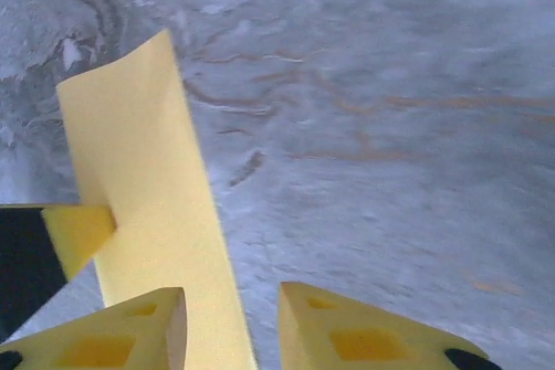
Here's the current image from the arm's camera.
Measured left/right from the fingertips, the yellow sheet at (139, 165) sits 4.7 centimetres to the left.
Only counting the approach direction, the yellow sheet is forward of the fingertip plane by 13.1 centimetres.
